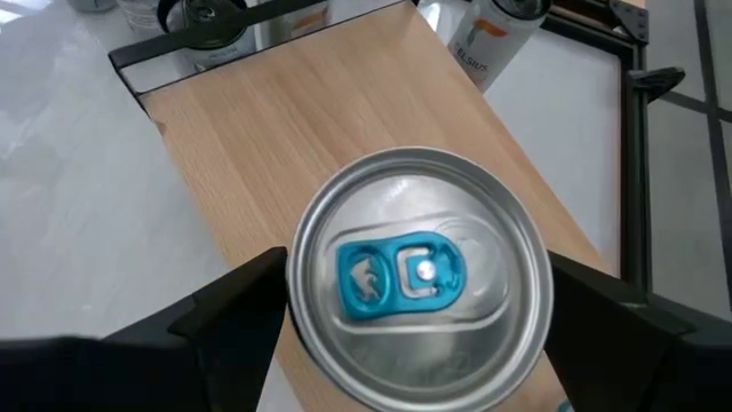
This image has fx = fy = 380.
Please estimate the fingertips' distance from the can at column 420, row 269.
2.3cm.

